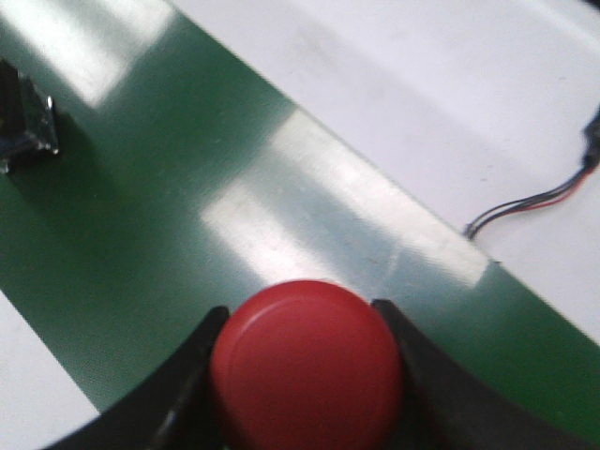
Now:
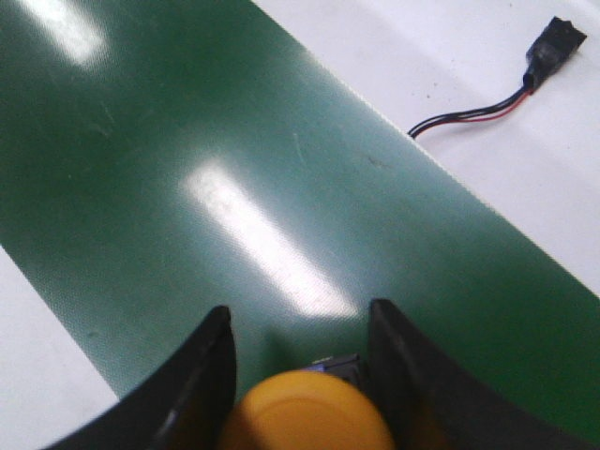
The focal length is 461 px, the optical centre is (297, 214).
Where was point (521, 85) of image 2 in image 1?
[581, 166]
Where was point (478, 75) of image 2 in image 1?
[534, 155]
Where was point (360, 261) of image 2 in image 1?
hidden
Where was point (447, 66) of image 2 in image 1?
[500, 146]
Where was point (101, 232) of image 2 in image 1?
hidden
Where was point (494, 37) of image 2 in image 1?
[547, 115]
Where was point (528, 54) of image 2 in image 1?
[586, 133]
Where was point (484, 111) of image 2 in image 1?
[545, 197]
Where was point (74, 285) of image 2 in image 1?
hidden
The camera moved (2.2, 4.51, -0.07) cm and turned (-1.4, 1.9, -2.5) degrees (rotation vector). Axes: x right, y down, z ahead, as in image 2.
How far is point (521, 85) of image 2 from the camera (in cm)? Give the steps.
Same point in image 1: (581, 166)
Lens distortion: small
Corrected for the turn = (581, 166) rotated by (1.4, -1.9, 2.5) degrees = (563, 168)
Disparity in y = 168 − 85 = 83 px
Pixels from centre = 168 − 214 = -46 px
Depth = (focal length × move down − pixels from centre × move ahead) ÷ disparity = (461 × 4.51 − (-46) × (-0.07)) ÷ 83 = (2079.11 − 3.22) ÷ 83 = 2075.89 ÷ 83 = 25.0 cm
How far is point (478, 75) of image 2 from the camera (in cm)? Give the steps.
Same point in image 1: (534, 155)
Lens distortion: small
Corrected for the turn = (534, 155) rotated by (1.4, -1.9, 2.5) degrees = (518, 155)
Disparity in y = 155 − 75 = 80 px
Pixels from centre = 155 − 214 = -59 px
Depth = (focal length × move down − pixels from centre × move ahead) ÷ disparity = (461 × 4.51 − (-59) × (-0.07)) ÷ 80 = (2079.11 − 4.13) ÷ 80 = 2074.98 ÷ 80 = 25.9 cm
